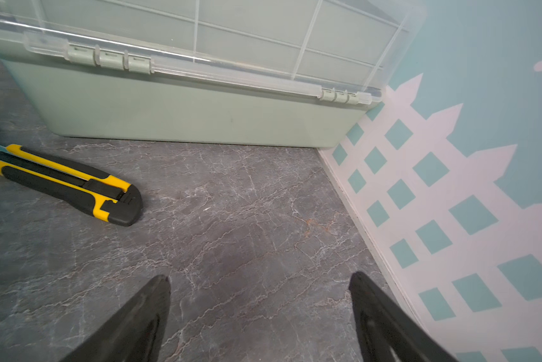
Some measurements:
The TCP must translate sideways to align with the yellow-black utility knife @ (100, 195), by 14.8 cm left.
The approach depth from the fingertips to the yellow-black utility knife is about 10.4 cm.
